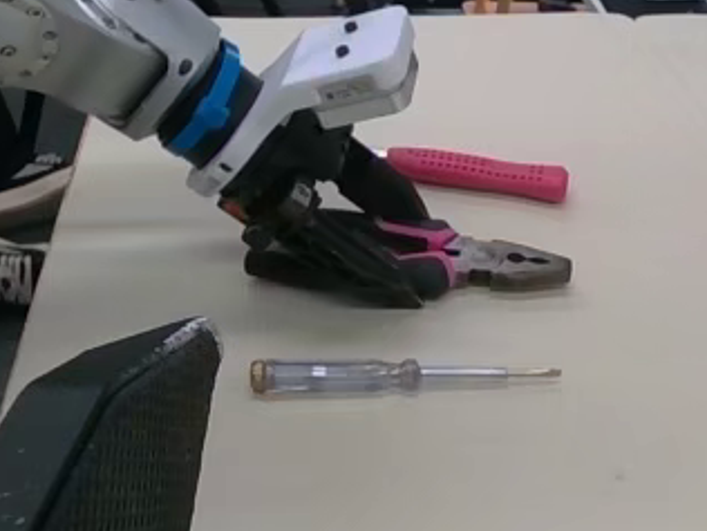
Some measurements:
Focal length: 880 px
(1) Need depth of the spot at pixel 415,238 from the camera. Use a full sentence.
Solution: The spot at pixel 415,238 appears at a camera distance of 41.4 centimetres.
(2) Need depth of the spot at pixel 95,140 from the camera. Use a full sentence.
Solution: The spot at pixel 95,140 appears at a camera distance of 52.4 centimetres.
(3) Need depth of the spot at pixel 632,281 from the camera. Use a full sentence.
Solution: The spot at pixel 632,281 appears at a camera distance of 41.7 centimetres.
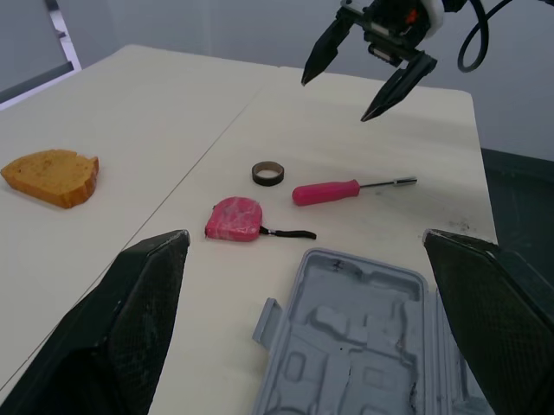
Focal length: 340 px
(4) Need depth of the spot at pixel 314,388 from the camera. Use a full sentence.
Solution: The spot at pixel 314,388 appears at a camera distance of 25.7 centimetres.
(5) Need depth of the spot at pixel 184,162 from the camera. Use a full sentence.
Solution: The spot at pixel 184,162 appears at a camera distance of 47.9 centimetres.
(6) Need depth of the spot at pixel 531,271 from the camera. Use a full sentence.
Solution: The spot at pixel 531,271 appears at a camera distance of 6.6 centimetres.
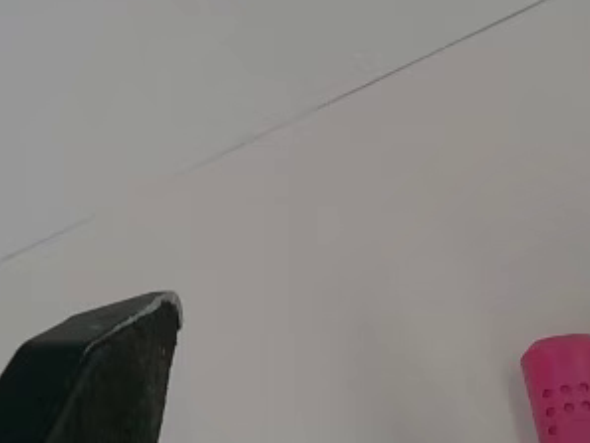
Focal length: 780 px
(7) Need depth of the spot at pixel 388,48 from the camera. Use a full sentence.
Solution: The spot at pixel 388,48 appears at a camera distance of 29.7 centimetres.
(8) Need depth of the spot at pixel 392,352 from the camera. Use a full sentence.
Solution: The spot at pixel 392,352 appears at a camera distance of 22.9 centimetres.
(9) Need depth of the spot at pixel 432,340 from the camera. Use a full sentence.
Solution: The spot at pixel 432,340 appears at a camera distance of 22.7 centimetres.
